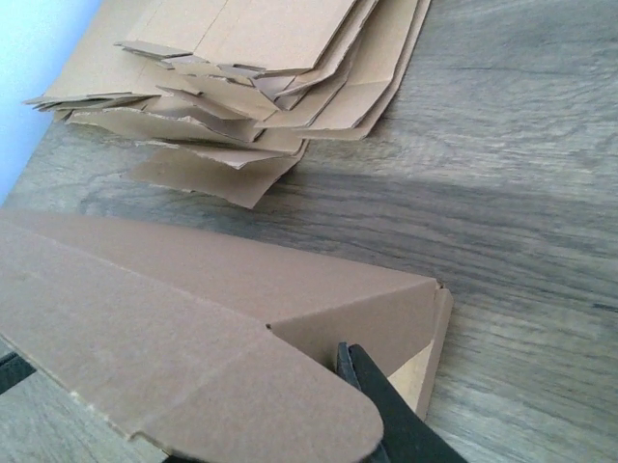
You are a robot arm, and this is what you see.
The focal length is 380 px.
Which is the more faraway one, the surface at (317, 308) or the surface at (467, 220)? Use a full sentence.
Comparing the surface at (467, 220) and the surface at (317, 308), the more distant object is the surface at (467, 220).
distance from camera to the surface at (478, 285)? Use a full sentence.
The estimated depth of the surface at (478, 285) from the camera is 20.1 centimeters.
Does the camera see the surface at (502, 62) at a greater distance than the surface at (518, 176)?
Yes.
